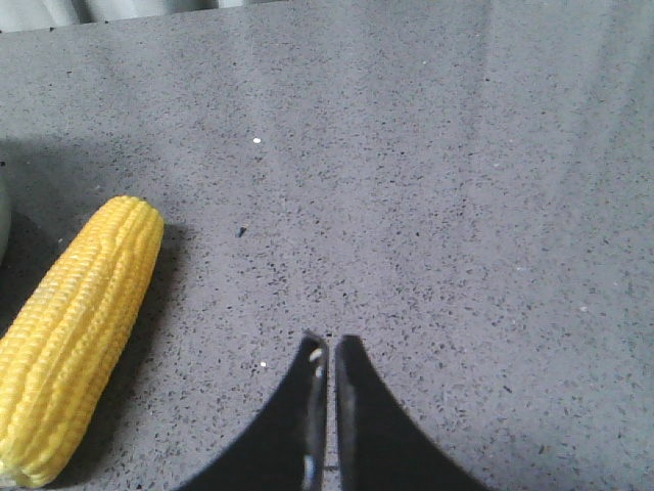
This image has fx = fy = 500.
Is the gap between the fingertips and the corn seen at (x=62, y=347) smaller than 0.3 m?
yes
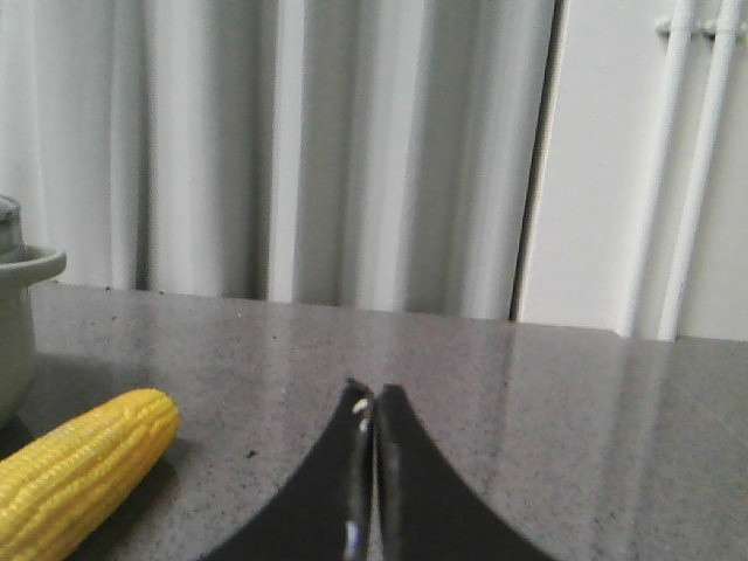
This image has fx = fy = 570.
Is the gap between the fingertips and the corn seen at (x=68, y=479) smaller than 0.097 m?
no
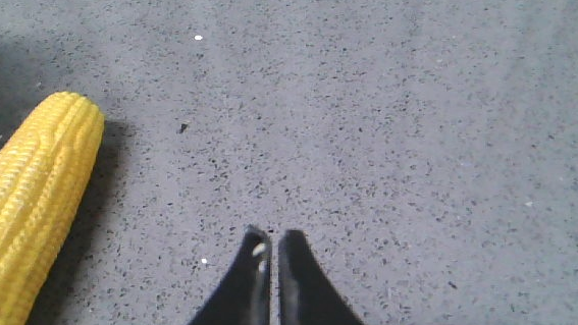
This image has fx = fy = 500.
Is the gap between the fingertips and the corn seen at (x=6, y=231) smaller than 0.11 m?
no
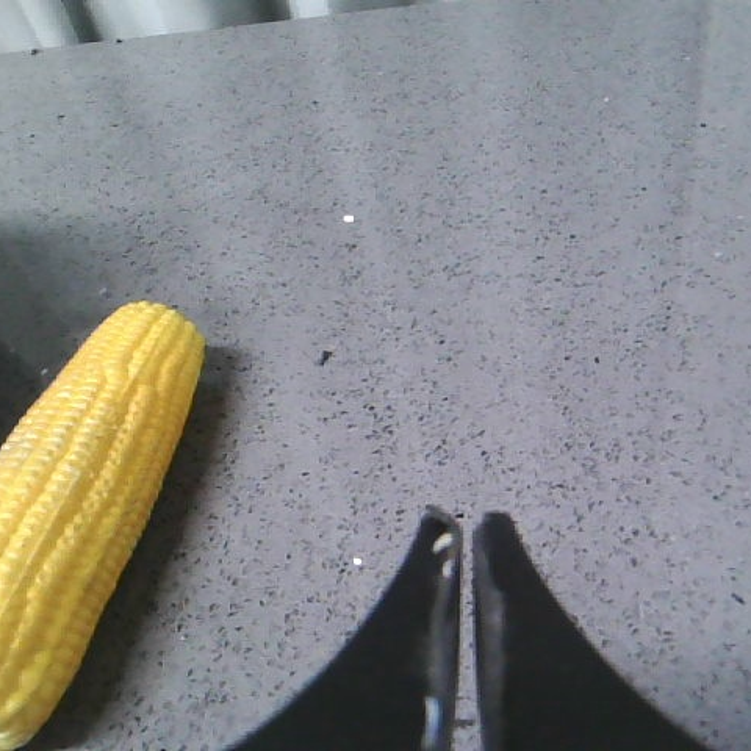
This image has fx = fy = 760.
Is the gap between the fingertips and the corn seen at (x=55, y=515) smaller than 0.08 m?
no
